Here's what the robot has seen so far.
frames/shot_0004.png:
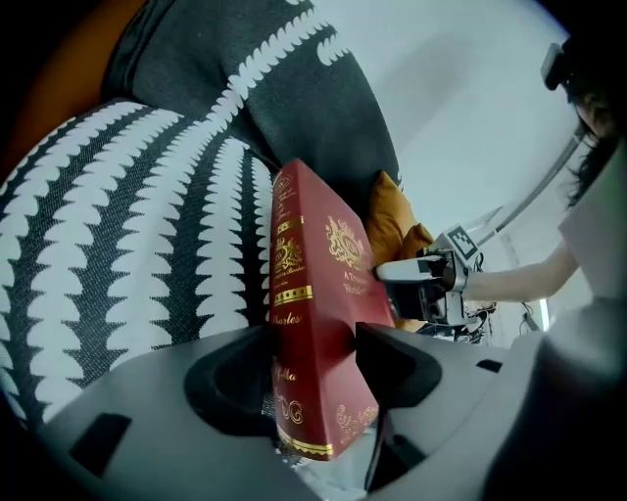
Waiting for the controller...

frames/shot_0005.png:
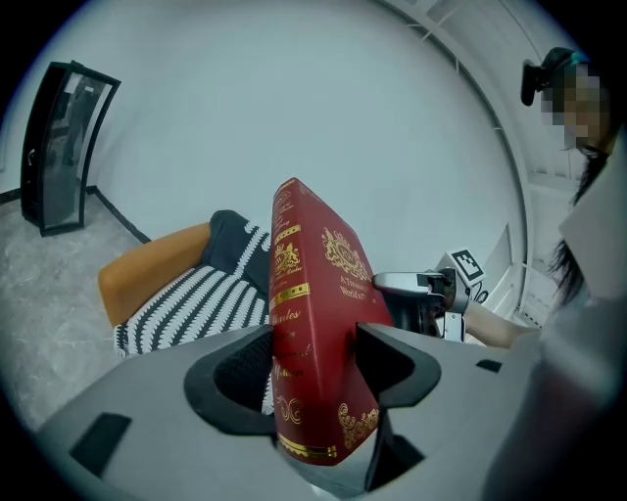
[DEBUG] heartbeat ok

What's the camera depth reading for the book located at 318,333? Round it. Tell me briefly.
About 4 inches.
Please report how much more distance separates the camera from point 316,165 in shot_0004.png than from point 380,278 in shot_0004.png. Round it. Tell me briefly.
6 inches more distance.
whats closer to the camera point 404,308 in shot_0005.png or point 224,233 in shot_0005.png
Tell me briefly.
Looks like point 404,308 in shot_0005.png.
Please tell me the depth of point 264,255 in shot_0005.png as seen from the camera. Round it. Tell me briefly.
About 30 inches from the camera.
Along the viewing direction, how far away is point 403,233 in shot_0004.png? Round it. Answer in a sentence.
The depth is 17 inches.
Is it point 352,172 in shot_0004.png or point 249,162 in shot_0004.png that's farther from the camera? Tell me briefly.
Farther: point 352,172 in shot_0004.png
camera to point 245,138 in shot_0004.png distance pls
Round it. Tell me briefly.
Close to 9 inches.
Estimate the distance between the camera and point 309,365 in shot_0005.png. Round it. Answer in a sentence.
I'd estimate 3 inches.
